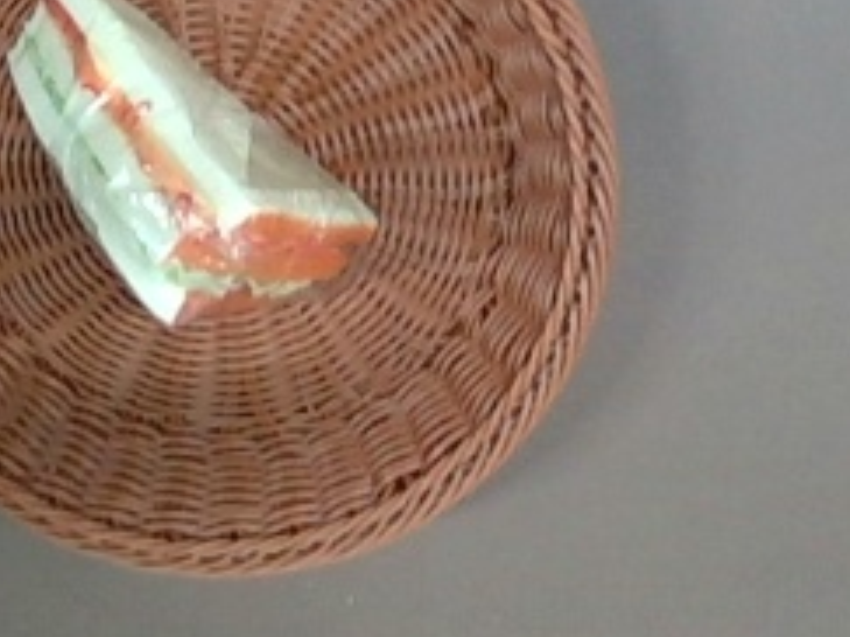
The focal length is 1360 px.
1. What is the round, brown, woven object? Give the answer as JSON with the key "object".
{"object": "basket"}
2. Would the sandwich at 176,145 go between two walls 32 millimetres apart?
no
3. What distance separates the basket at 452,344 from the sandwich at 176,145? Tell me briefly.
Somewhere around 134 millimetres.
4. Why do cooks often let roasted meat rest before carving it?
Resting helps the meat hold on to more of its juices when it is cut.
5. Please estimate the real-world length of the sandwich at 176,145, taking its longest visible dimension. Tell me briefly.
Approximately 143 millimetres.
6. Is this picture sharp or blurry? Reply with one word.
Blurry
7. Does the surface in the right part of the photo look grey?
Yes, the surface on the right is grey.
